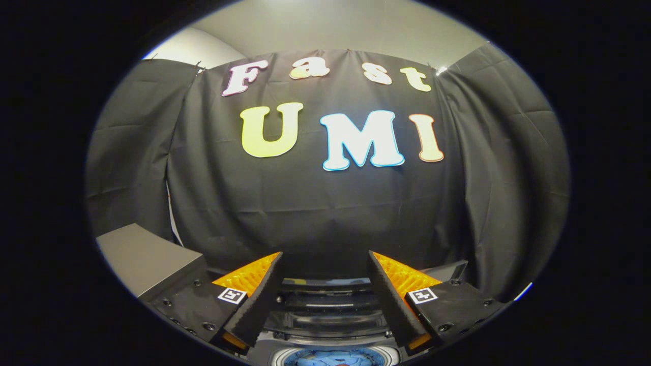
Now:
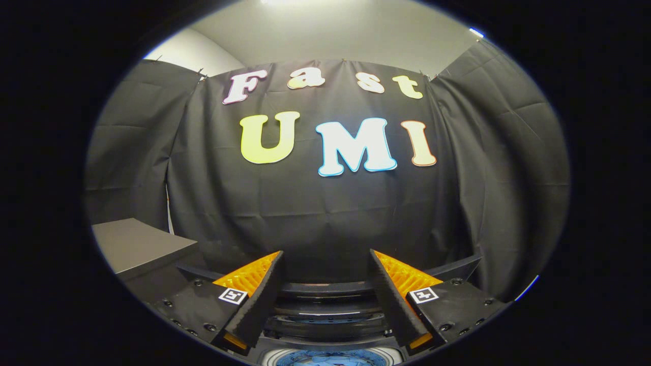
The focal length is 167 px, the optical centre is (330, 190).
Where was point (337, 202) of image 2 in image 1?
[342, 197]
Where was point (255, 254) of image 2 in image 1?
[259, 250]
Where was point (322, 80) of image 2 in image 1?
[327, 70]
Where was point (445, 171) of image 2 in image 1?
[452, 167]
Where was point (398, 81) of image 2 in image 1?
[406, 72]
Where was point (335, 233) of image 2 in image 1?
[339, 228]
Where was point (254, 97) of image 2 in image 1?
[255, 88]
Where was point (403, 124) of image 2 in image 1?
[410, 117]
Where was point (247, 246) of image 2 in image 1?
[250, 241]
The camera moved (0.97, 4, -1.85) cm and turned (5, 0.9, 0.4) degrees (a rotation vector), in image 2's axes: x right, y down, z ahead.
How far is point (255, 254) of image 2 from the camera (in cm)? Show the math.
Match in image 1: (259, 250)
Lens distortion: too large to triangulate
Depth by eye ≈ 72.3 cm
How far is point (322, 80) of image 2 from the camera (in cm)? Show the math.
Match in image 1: (327, 70)
Lens distortion: too large to triangulate
Depth by eye ≈ 82.2 cm
